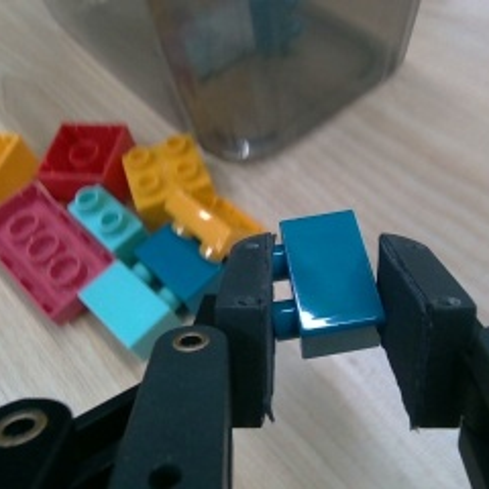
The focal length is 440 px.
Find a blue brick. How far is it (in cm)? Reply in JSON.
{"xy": [341, 310], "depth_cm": 9.4}
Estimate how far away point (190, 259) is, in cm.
16.2
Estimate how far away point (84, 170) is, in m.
0.186
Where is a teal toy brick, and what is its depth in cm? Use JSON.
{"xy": [133, 310], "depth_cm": 15.4}
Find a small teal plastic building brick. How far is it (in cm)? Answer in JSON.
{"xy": [98, 210], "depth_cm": 17.3}
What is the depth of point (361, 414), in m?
0.145
